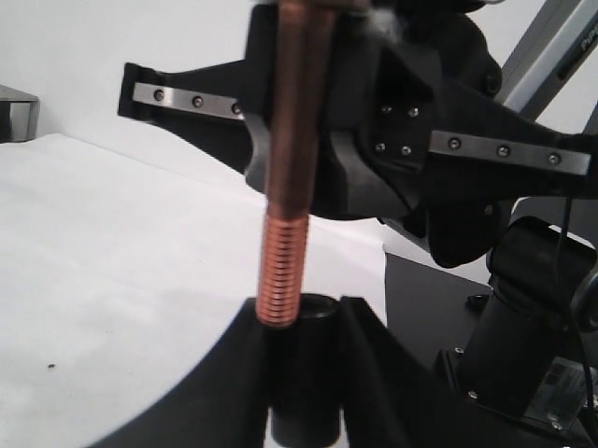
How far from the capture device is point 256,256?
1.834 feet

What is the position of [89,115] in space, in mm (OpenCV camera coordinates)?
(-358, -152, 791)

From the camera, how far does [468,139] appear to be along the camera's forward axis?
145mm

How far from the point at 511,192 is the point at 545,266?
0.800ft

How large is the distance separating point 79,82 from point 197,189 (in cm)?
27.3

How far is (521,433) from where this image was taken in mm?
375

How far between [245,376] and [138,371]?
0.275 metres

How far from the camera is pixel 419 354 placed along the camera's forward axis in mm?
461

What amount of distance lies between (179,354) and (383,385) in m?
0.303

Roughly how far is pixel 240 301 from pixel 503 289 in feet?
0.771

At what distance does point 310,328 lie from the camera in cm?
9.8

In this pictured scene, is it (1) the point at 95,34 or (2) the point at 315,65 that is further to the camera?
(1) the point at 95,34

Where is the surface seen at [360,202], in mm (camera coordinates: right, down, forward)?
(19, -1, 145)

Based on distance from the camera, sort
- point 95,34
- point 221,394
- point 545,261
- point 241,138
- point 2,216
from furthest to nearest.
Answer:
point 95,34
point 2,216
point 545,261
point 241,138
point 221,394

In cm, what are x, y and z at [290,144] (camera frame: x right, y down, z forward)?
(-0.2, -1.1, 8.2)

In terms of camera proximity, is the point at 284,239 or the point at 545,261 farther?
the point at 545,261

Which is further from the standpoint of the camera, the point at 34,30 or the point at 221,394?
the point at 34,30

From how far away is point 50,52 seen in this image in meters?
0.772

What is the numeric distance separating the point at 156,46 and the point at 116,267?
435 mm

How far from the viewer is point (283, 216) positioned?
8.8 cm

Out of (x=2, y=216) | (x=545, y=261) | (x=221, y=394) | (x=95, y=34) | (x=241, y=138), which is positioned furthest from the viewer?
(x=95, y=34)

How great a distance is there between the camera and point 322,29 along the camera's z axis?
0.248 feet

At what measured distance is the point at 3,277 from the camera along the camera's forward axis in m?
0.378
